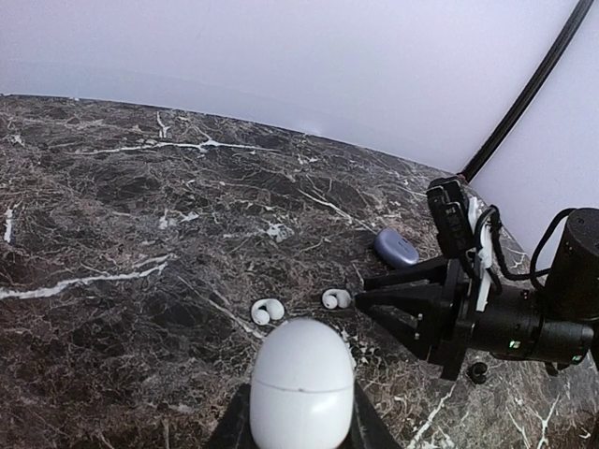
<question>Which is nearest the camera out of the spot at x=81, y=215 and the spot at x=314, y=327?</question>
<answer>the spot at x=314, y=327</answer>
<question>Which is nearest the camera out of the spot at x=335, y=139 and the spot at x=124, y=119?</question>
<answer>the spot at x=124, y=119</answer>
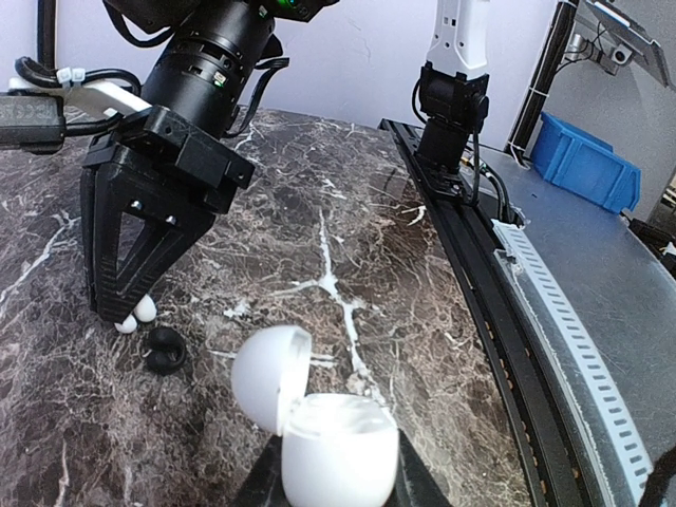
<question>Which is nearest the camera out of the spot at x=317, y=21 and the spot at x=229, y=307?</question>
<answer>the spot at x=229, y=307</answer>
<question>Which is nearest the camera out of the spot at x=614, y=204 and the spot at x=308, y=177?</question>
<answer>the spot at x=308, y=177</answer>
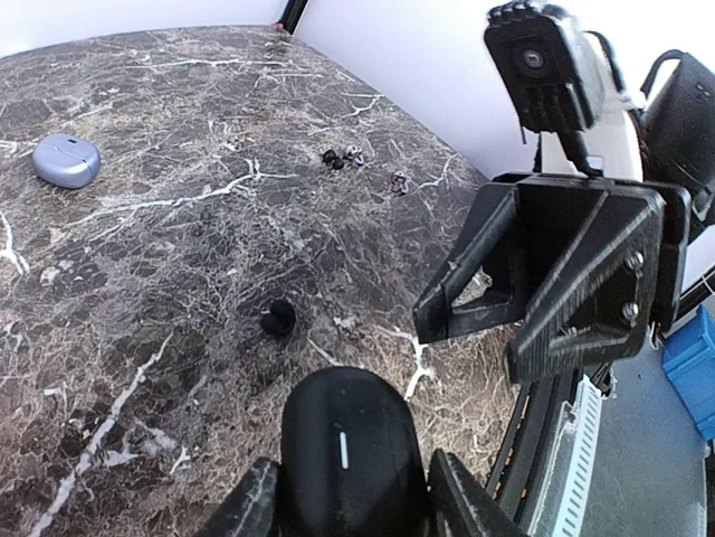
<question>Which is nearest the camera out of the spot at x=229, y=453 and the spot at x=644, y=219?</question>
<answer>the spot at x=644, y=219</answer>
<question>Which is nearest the camera out of the spot at x=607, y=215 and the spot at x=17, y=299?</question>
<answer>the spot at x=607, y=215</answer>
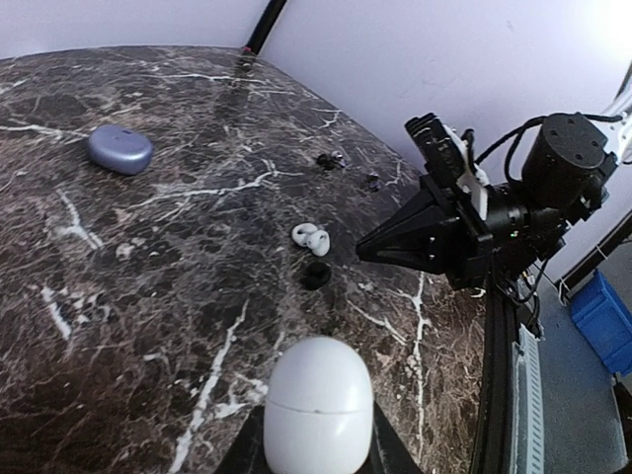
<question>Which is nearest the camera out of the spot at x=364, y=314 and the spot at x=200, y=261?</question>
<answer>the spot at x=200, y=261</answer>
<question>Which is nearest the camera out of the spot at x=231, y=194 and the spot at x=438, y=51?</question>
<answer>the spot at x=231, y=194</answer>
